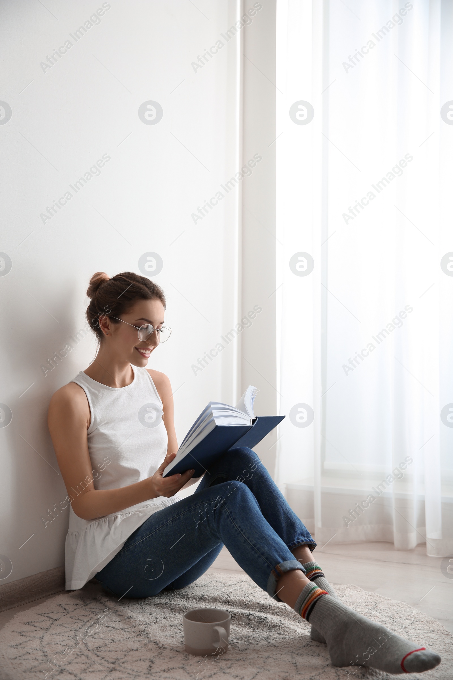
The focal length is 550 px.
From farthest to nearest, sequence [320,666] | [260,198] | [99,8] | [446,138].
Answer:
[260,198] > [446,138] > [99,8] > [320,666]

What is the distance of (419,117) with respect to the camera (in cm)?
209

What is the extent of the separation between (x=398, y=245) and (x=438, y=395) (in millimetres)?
582

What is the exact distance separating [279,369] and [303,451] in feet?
1.17

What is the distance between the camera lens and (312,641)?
117cm

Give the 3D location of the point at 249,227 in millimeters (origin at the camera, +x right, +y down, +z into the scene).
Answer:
(104, -500, 2451)

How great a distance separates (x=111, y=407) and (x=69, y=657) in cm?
59

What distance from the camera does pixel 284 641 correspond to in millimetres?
1181

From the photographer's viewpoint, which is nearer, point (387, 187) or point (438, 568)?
point (438, 568)

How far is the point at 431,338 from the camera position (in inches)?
80.4

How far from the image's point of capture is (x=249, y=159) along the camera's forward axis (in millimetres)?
2445

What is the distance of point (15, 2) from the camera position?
53.1 inches

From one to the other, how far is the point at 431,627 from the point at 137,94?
1.74 metres

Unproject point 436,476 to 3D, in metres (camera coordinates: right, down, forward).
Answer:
(0.76, 0.49, 1.99)

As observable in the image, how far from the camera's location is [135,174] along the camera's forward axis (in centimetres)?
178

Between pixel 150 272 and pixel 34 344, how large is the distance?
0.56 m

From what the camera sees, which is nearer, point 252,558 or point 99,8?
point 252,558

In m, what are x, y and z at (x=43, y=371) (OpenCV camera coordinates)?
(-0.47, 0.08, 1.42)

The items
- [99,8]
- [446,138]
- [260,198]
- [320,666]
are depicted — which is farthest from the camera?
[260,198]

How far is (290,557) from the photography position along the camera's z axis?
43.5 inches

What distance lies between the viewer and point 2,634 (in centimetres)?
117

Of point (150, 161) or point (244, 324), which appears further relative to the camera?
point (244, 324)

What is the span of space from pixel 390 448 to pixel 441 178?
1043mm
